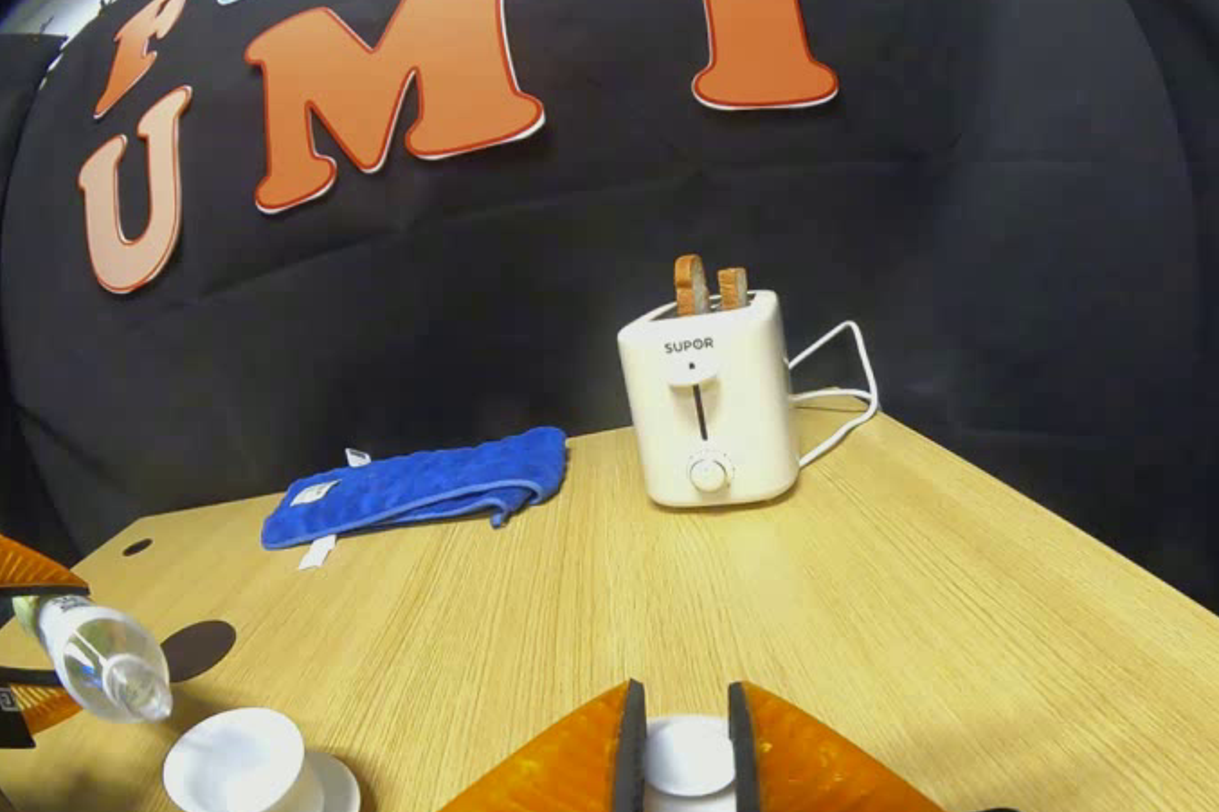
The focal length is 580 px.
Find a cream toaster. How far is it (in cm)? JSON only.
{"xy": [710, 396], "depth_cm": 41.3}
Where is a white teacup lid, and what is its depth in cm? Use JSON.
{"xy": [688, 773], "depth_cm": 11.2}
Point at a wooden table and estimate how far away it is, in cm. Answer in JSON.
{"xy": [962, 638], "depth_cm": 24.1}
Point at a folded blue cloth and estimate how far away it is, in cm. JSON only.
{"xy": [422, 485], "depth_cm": 53.9}
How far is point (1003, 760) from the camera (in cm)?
16.2
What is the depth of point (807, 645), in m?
0.266
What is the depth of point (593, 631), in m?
0.315
